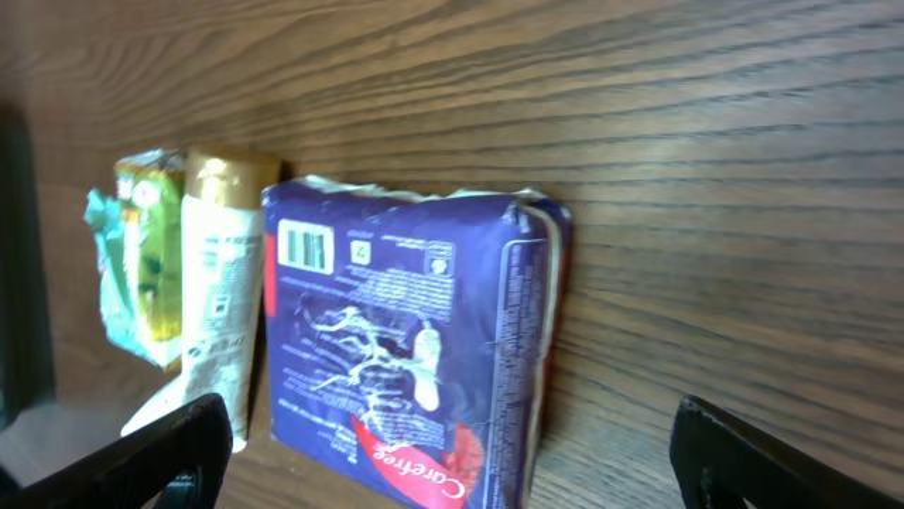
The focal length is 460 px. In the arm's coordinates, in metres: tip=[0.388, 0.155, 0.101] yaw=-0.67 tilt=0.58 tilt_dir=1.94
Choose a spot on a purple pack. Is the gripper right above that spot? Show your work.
Purple pack: at (413, 277)
Spot straight below the gripper: (557, 325)
Gap right in the image ~ -0.044 m
Gap up in the image ~ 0.017 m
Image right, in the arm's axes = (cos(yaw), sin(yaw)) = (cos(-0.67), sin(-0.67)) = (0.784, -0.621)
Image up, in the arm's axes = (-sin(yaw), cos(yaw)) = (0.621, 0.784)
Move = gap right * image right + gap up * image up = -0.044 * (0.784, -0.621) + 0.017 * (0.621, 0.784) = (-0.024, 0.041) m
New position = tip + move = (0.388, 0.155) + (-0.024, 0.041) = (0.364, 0.196) m
Distance to move = sqrt((-0.024)**2 + 0.041**2) = 0.048 m
Lined up (within 0.02 m)? 0.048 >= 0.02, so no
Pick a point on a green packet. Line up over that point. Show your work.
Green packet: at (136, 221)
Spot straight below the gripper: (557, 325)
Gap right in the image ~ -0.253 m
Gap up in the image ~ 0.027 m
Image right, in the arm's axes = (cos(yaw), sin(yaw)) = (cos(-0.67), sin(-0.67)) = (0.784, -0.621)
Image up, in the arm's axes = (-sin(yaw), cos(yaw)) = (0.621, 0.784)
Move = gap right * image right + gap up * image up = -0.253 * (0.784, -0.621) + 0.027 * (0.621, 0.784) = (-0.182, 0.178) m
New position = tip + move = (0.388, 0.155) + (-0.182, 0.178) = (0.206, 0.333) m
Distance to move = sqrt((-0.182)**2 + 0.178**2) = 0.255 m
Lined up to begin with (within 0.02 m)? 0.255 >= 0.02, so no
